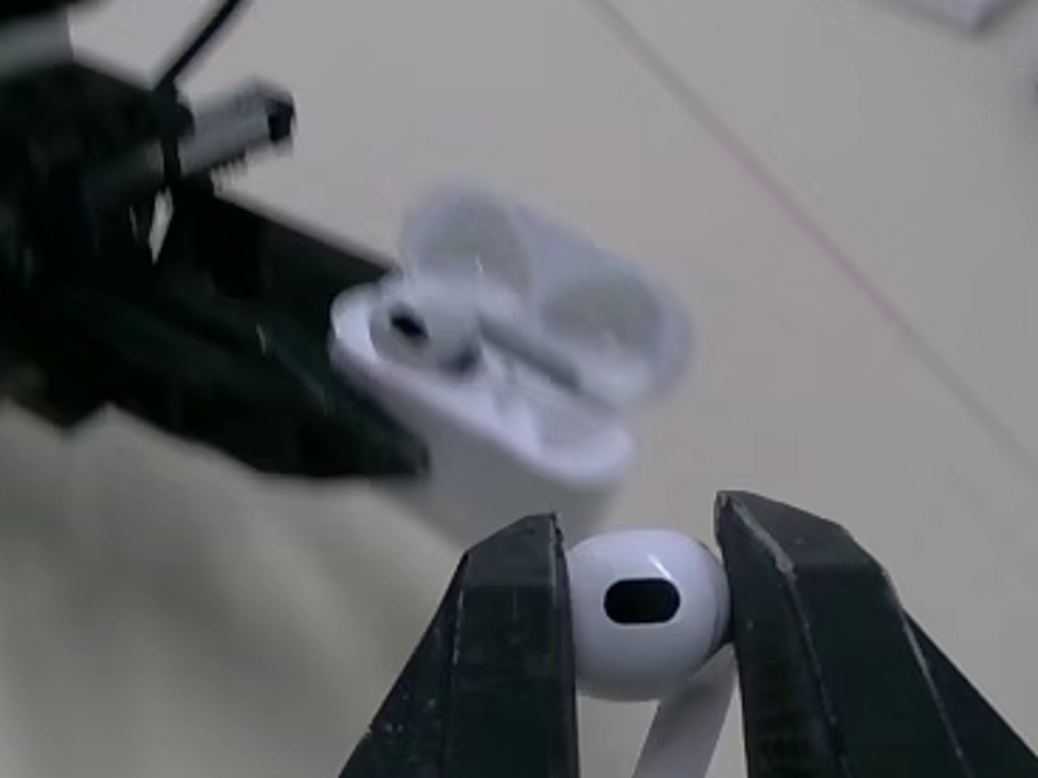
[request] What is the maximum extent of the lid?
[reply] 5.2 cm
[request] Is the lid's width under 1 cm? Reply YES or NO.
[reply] NO
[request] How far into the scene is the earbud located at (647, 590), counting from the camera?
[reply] 9.3 cm
